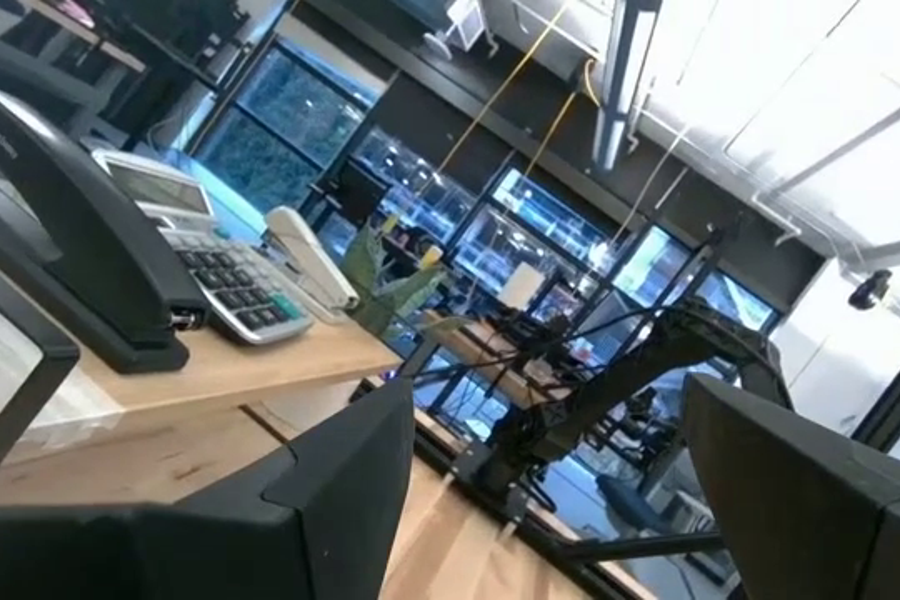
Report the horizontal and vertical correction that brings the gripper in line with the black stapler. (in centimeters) 20.7 left, then 0.7 up
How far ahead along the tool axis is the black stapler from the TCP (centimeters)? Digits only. 13.8
